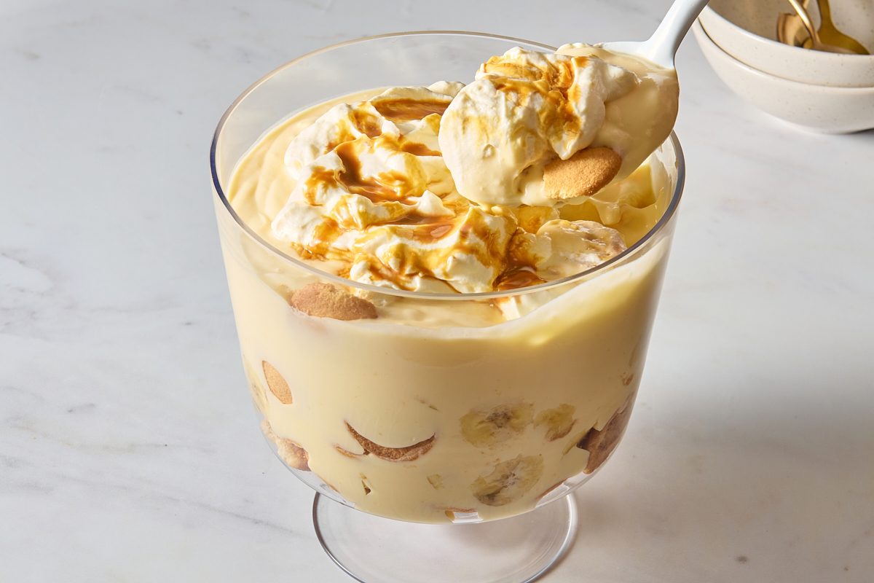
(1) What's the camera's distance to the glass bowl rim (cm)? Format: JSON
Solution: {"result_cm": 64.7}
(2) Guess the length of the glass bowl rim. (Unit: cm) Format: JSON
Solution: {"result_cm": 19.7}
